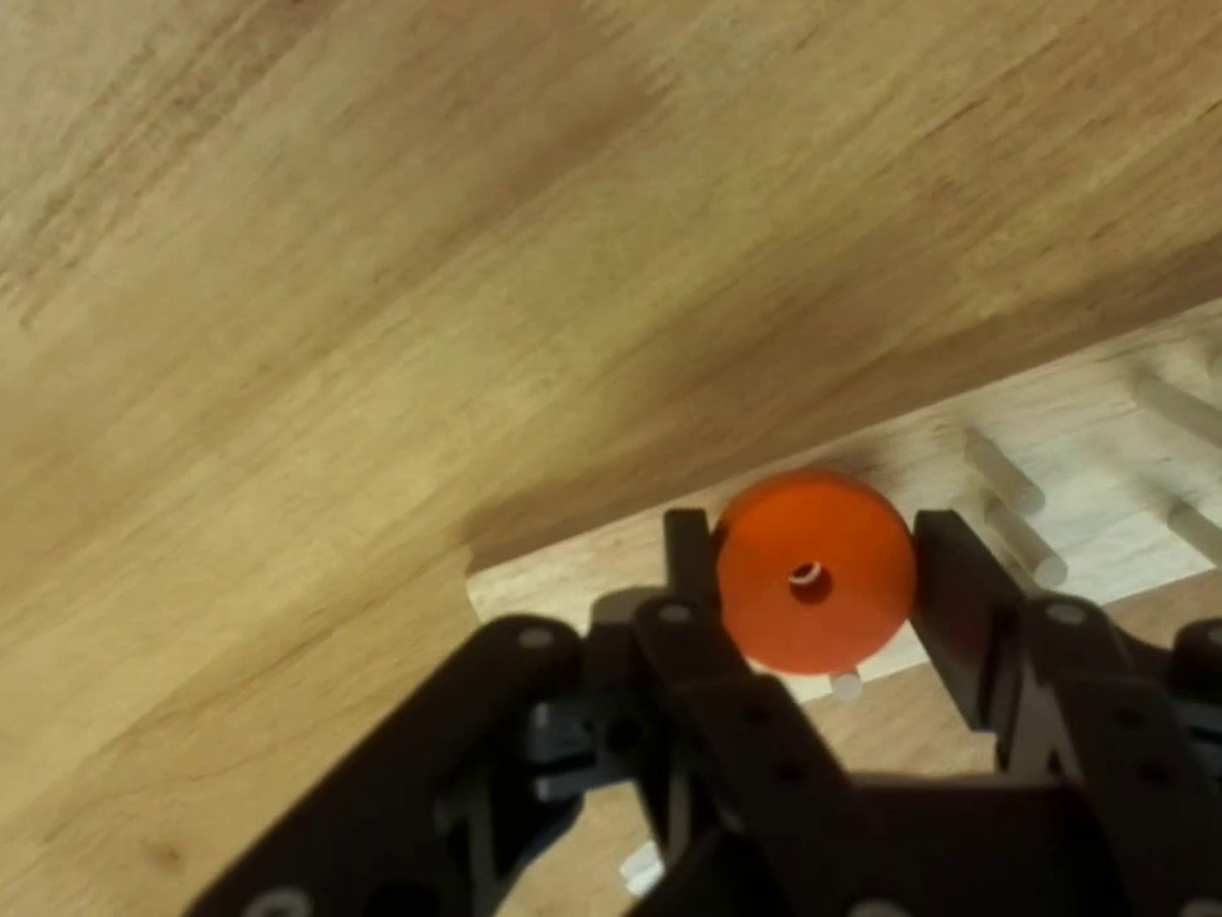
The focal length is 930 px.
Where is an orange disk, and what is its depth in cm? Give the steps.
Location: (836, 543)
Opposite edges: (815, 470), (815, 675)
Span in pixels = 675 − 470 = 205 px
Real span ≈ 3.7 cm
Depth = focal length × real span ÷ span in pixels = 930 × 3.7 ÷ 205 = 16.8 cm
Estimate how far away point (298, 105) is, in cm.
17.9
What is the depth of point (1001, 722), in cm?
13.2
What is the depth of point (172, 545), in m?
0.209
